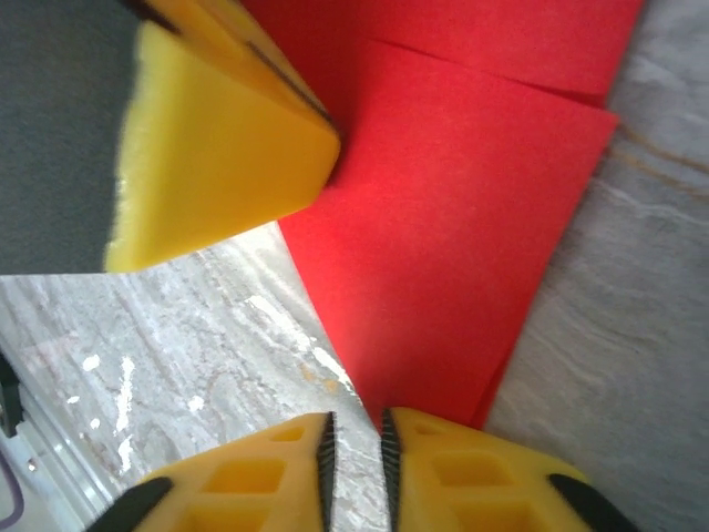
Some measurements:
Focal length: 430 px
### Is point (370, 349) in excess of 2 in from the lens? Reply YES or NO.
YES

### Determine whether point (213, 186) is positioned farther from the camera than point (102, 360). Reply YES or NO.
NO

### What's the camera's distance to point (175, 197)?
2.3 in

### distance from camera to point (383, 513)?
4.1 in

